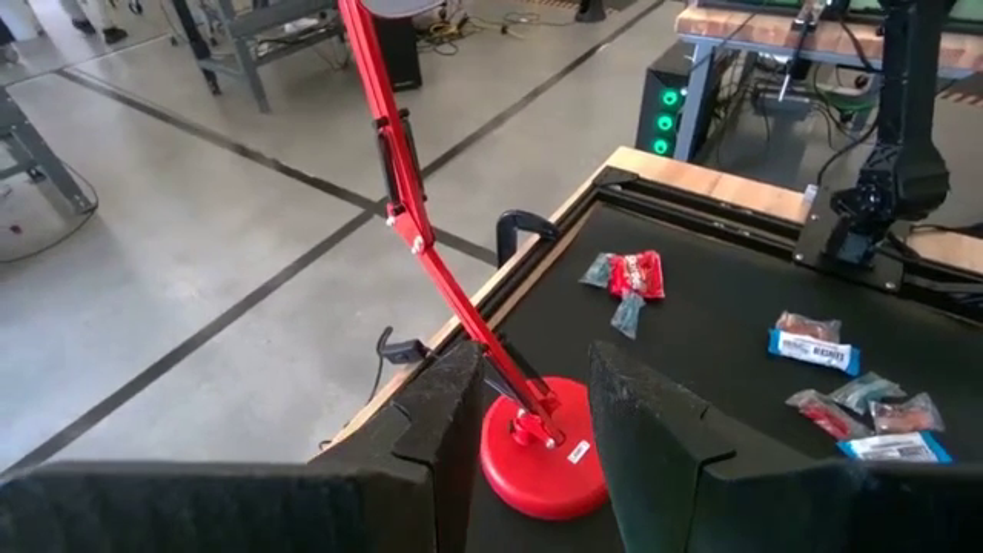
Operator: Given the computer tower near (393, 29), is the red sweet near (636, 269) left or right of it in the image?
Robot: right
Operator: With the gripper fingers opening to 3 cm, is the red sweet too wide to fit between them? (Y/N)
Robot: Y.
Operator: Is the computer tower supposed to come closer to the camera or go farther from the camera to get to the red sweet?
Robot: closer
Operator: With the red sweet as the fixed target, is the computer tower moved down or up in the image?
Robot: down
